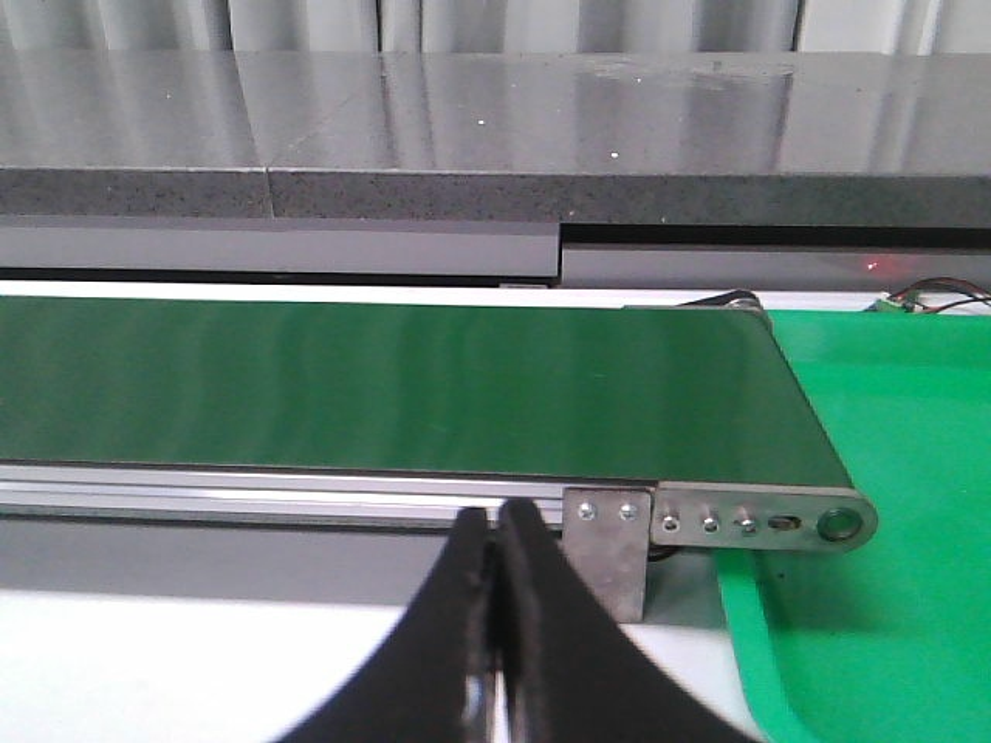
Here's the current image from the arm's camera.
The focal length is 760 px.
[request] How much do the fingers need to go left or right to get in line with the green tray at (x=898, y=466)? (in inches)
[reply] Estimate: 8.3 inches right.
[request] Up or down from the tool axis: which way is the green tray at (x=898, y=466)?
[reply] Go down.
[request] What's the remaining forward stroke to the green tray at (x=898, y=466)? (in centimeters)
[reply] 26.5 centimeters along the approach axis.
